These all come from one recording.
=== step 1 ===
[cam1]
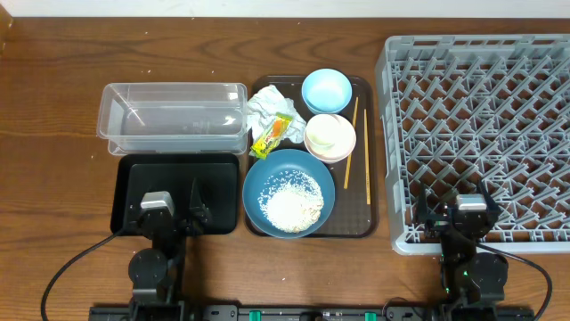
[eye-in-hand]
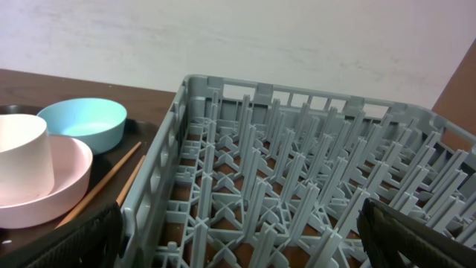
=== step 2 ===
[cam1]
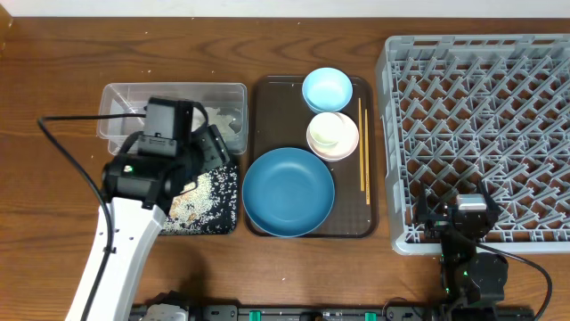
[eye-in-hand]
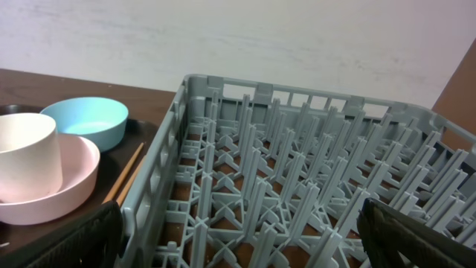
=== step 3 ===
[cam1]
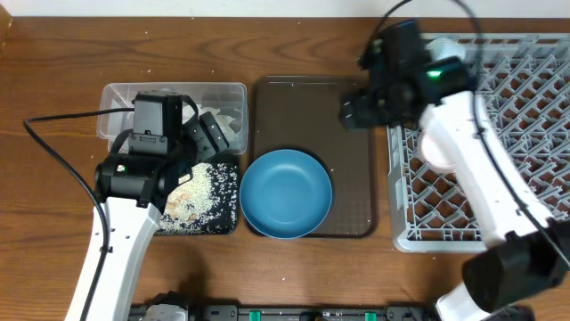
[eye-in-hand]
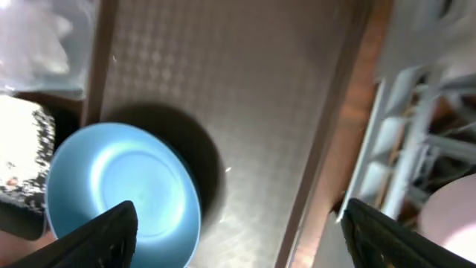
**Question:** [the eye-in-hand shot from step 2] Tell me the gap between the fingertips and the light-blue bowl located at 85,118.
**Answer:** roughly 408 millimeters

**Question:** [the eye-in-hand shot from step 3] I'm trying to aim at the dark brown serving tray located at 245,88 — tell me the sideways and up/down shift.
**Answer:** right by 10 millimeters; up by 1 millimeter

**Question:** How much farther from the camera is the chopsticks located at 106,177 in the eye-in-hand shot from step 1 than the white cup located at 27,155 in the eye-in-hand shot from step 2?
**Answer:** 96 millimeters

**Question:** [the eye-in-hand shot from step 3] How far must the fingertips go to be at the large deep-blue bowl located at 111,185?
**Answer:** roughly 286 millimeters

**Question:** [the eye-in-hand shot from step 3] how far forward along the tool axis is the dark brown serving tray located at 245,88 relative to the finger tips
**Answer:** roughly 205 millimeters

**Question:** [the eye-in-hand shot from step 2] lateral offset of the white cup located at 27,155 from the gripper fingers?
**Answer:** left by 198 millimeters

